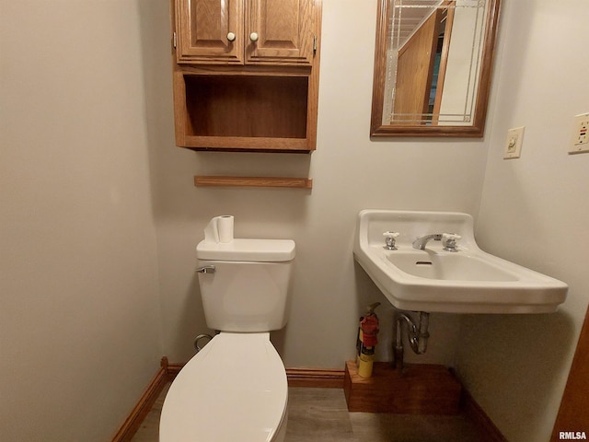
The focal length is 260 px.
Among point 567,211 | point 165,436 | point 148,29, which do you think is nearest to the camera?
point 165,436

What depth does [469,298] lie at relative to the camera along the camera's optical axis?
0.71 meters

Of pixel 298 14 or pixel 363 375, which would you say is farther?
pixel 363 375

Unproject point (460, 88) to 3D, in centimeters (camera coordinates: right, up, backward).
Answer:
(71, 56, -108)

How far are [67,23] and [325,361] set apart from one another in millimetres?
1606

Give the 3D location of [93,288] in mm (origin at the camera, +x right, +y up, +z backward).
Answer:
(-660, -222, -839)

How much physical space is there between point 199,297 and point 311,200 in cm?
73

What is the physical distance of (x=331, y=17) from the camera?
1032 mm

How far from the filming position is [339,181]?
1.15 meters

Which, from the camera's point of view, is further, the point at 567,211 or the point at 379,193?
the point at 379,193

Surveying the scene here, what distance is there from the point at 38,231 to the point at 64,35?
0.55 metres

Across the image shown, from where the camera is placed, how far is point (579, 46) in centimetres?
75

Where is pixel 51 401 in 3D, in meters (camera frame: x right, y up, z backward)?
(-0.67, -0.50, -0.70)

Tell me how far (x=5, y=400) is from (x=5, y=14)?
0.87 metres

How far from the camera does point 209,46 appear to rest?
0.89m

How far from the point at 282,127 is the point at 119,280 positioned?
2.92 feet

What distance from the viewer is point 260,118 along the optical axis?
111cm

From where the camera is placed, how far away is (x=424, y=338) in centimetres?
104

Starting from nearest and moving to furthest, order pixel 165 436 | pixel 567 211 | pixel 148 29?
pixel 165 436 < pixel 567 211 < pixel 148 29

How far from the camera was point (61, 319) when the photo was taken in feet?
2.38

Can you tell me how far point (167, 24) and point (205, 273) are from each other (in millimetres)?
1033

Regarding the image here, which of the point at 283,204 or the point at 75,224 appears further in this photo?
the point at 283,204

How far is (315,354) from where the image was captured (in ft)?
4.26
